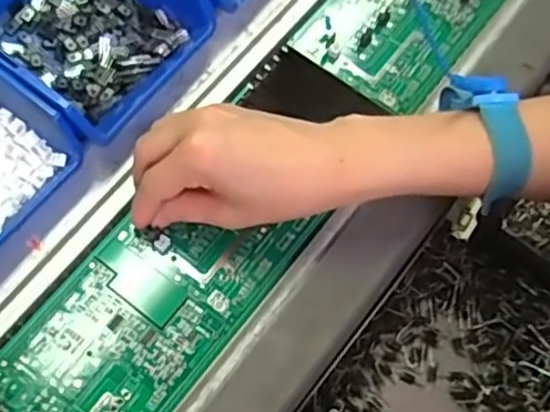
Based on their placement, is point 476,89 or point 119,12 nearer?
point 476,89

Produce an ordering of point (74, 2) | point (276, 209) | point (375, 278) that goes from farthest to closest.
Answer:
point (74, 2)
point (375, 278)
point (276, 209)

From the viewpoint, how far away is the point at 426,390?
1.422 ft

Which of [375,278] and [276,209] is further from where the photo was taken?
[375,278]

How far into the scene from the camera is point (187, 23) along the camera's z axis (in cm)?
43.1

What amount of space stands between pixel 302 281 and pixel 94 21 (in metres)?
0.215

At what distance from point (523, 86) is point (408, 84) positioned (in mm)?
73

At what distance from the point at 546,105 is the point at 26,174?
0.287m

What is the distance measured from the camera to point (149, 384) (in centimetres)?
36.5

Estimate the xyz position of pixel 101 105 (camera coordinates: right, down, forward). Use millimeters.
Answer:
(-107, -61, 414)

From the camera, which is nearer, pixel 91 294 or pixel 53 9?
pixel 91 294

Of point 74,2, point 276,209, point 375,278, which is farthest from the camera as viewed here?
point 74,2

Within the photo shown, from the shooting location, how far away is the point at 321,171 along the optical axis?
355mm

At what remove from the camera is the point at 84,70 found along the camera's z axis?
42.8 centimetres

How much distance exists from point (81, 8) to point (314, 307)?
0.802 ft

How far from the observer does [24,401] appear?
354 mm

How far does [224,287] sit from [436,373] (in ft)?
0.490

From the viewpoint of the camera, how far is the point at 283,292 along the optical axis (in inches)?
15.35

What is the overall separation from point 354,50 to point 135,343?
240 millimetres

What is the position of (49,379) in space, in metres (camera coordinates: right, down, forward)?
(-0.123, 0.095, 0.359)

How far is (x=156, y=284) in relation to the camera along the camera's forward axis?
0.389 metres

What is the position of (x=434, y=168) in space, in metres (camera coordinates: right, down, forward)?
(0.081, -0.019, 0.365)

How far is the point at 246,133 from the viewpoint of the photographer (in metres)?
0.352
